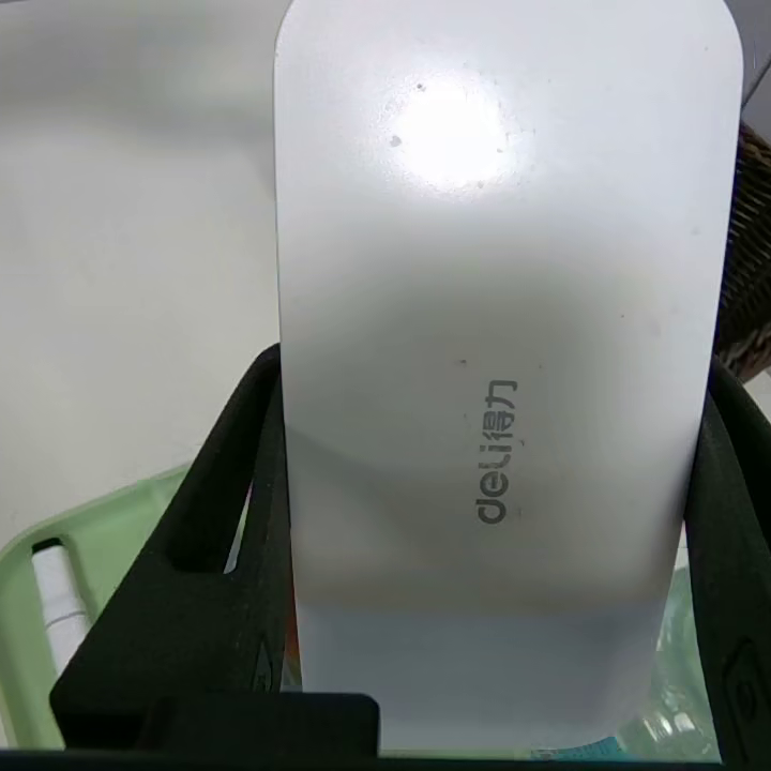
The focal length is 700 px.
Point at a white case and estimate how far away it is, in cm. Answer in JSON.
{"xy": [509, 130], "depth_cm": 9.9}
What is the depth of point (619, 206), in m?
0.101
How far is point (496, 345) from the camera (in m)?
0.106
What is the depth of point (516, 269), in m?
0.103
